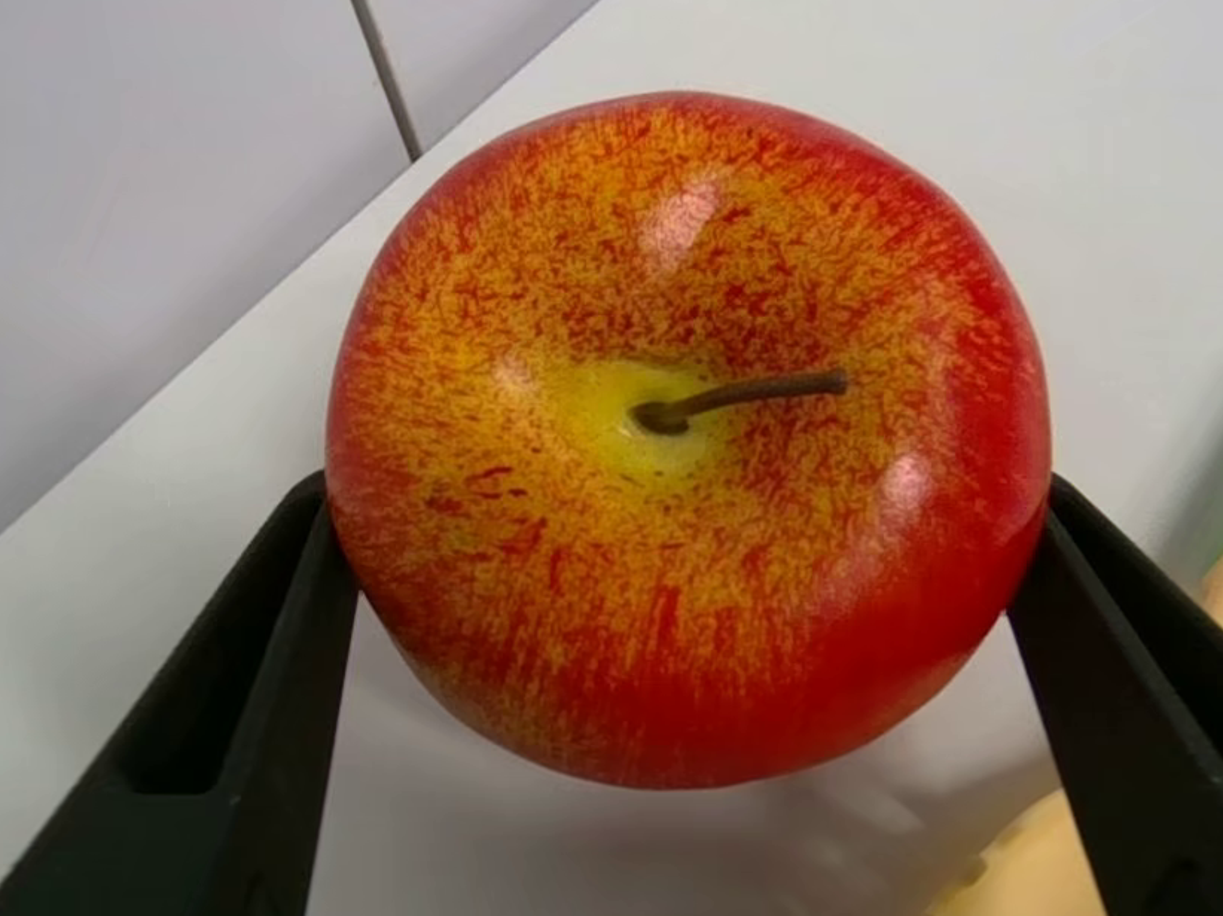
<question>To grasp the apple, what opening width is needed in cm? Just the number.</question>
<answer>7.0</answer>
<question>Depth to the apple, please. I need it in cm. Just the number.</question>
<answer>8.6</answer>
